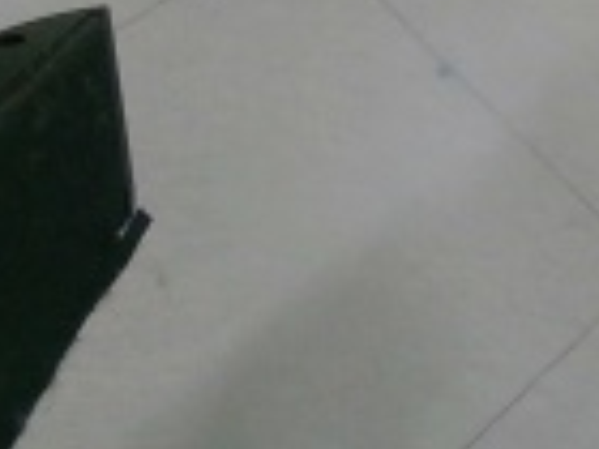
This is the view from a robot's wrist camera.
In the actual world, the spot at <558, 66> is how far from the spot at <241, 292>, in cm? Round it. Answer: 7 cm.
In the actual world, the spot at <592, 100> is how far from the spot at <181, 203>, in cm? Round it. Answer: 7 cm.
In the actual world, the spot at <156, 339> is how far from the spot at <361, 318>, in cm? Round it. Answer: 3 cm.
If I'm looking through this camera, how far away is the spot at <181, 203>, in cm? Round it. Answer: 15 cm.
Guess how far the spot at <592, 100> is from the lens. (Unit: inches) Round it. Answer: 6 in.
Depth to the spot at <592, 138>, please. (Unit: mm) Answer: 154 mm.
